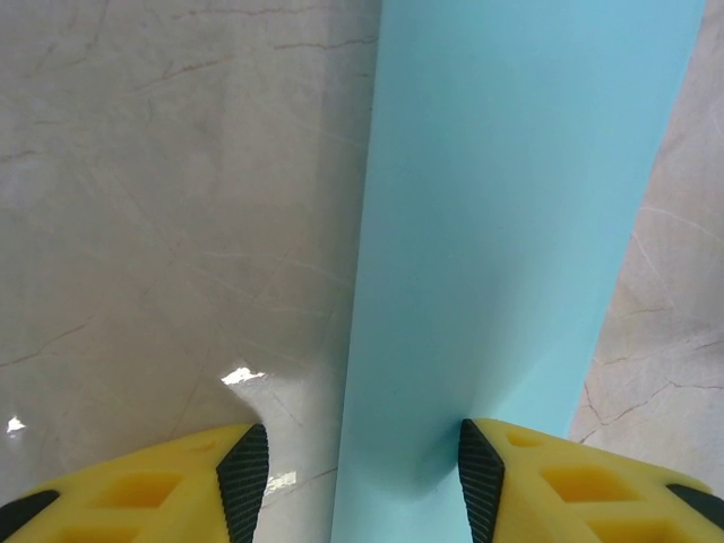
### Checking: how far is the point at (617, 458) from my camera right now?
6.9 cm

### Judging by depth only, is the point at (584, 405) nearer to the viewer than the point at (553, 347)? Return a boolean.
false

### Going by depth from the camera, is the point at (710, 403) the nearer one relative to the point at (304, 436)? Return a boolean.
false

### Compute the depth of the point at (579, 25) in camera coordinates.
8.7 cm

